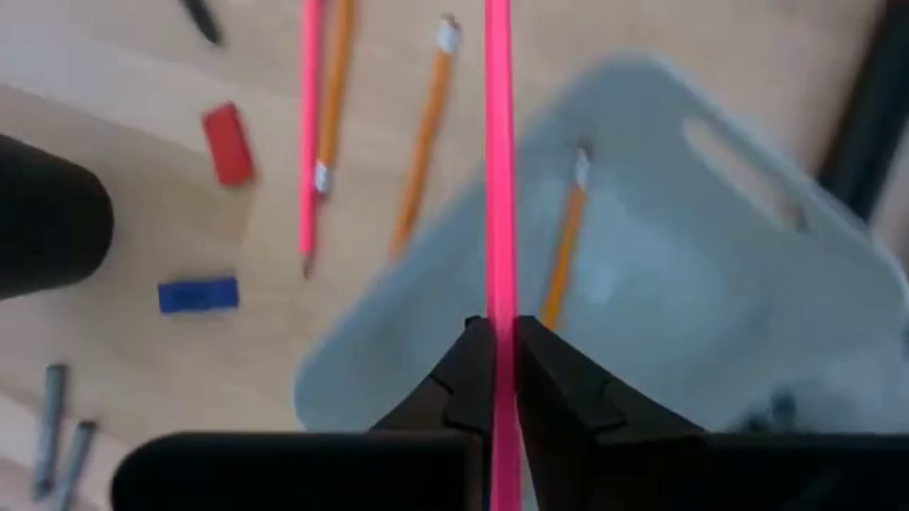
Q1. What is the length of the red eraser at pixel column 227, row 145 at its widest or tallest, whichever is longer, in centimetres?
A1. 5.1 cm

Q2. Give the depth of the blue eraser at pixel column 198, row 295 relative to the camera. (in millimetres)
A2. 275 mm

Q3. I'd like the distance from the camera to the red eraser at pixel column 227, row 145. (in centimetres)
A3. 27.2 cm

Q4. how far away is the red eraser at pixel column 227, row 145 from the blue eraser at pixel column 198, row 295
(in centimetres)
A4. 9.2 cm

